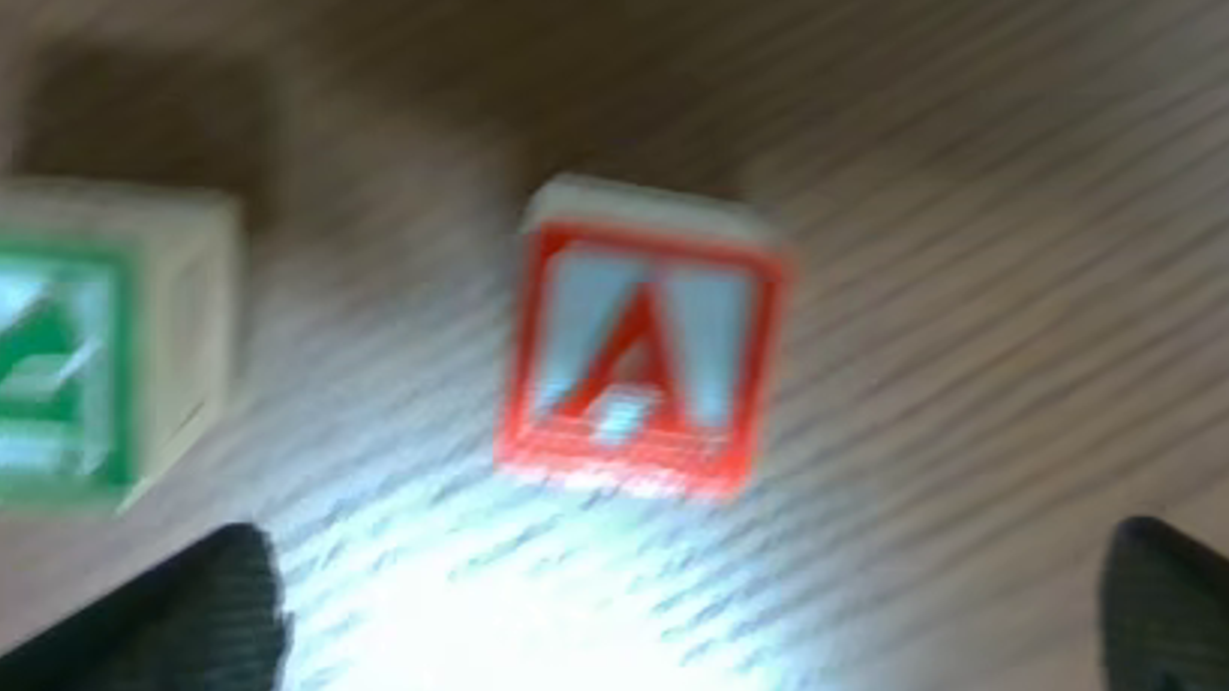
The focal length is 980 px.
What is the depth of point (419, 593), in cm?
14.5
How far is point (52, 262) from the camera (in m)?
0.102
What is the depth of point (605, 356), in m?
0.110
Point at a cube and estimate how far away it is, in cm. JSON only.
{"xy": [656, 265], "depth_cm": 10.9}
